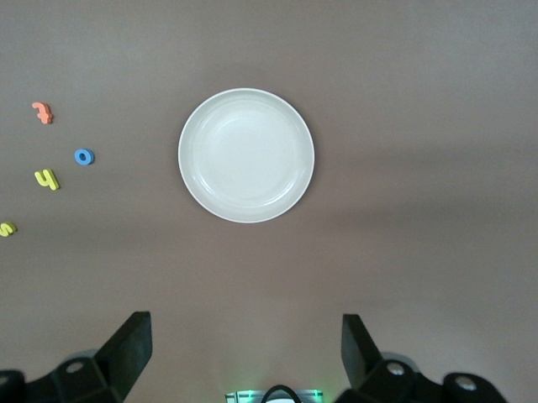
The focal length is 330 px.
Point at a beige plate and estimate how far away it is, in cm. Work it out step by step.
Pixel: (247, 155)
Endpoints: (178, 155), (314, 155)
Apparent size = 314 - 178 = 136 px
True size ≈ 19.8 cm
Distance from the camera = focal length × true size / apparent size = 330 × 19.8 / 136 = 48.0 cm
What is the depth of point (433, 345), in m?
0.605
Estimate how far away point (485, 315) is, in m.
0.580
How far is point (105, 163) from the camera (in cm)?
50.5
